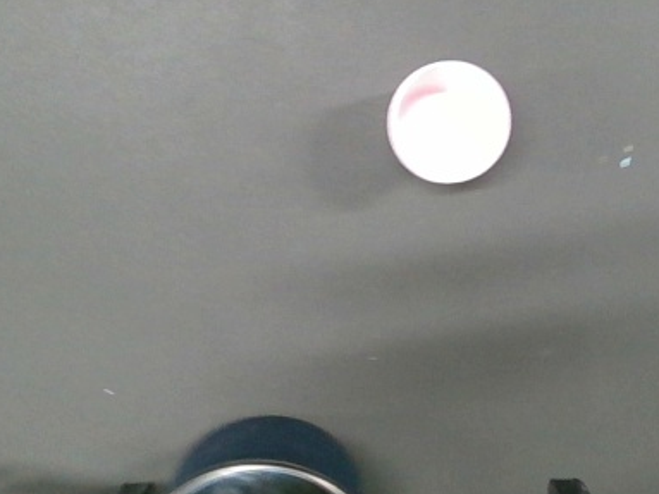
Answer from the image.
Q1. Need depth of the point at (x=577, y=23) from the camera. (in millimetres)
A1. 486 mm

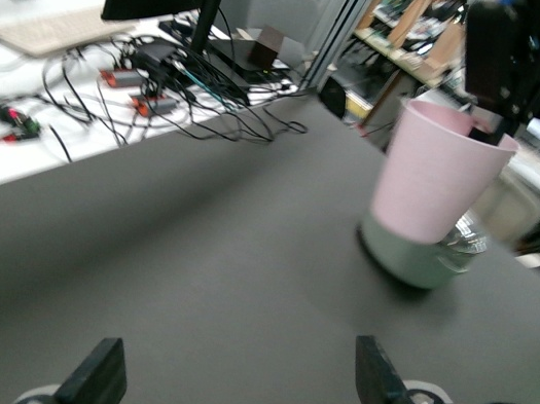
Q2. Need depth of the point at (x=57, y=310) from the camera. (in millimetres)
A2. 496 mm

